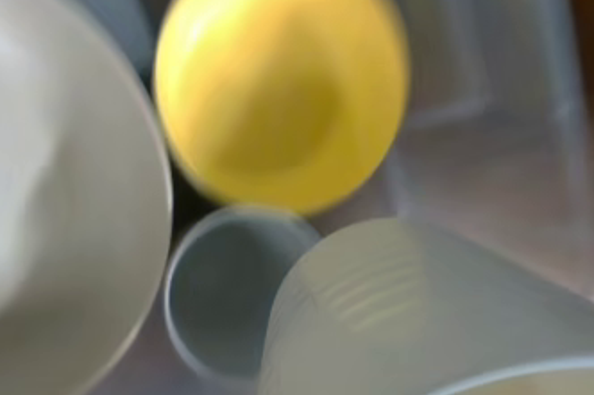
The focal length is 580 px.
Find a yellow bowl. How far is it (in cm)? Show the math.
Location: (283, 50)
Edges: (158, 52), (407, 93)
Size in pixels = sqrt((407 - 158)**2 + (93 - 52)**2) = 252 px
Physical size ~ 11.7 cm
Depth = focal length * physical size / size in pixels = 580 * 11.7 / 252 = 26.9 cm
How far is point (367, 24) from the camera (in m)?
0.272
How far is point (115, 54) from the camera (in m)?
0.230
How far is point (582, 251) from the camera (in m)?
0.423
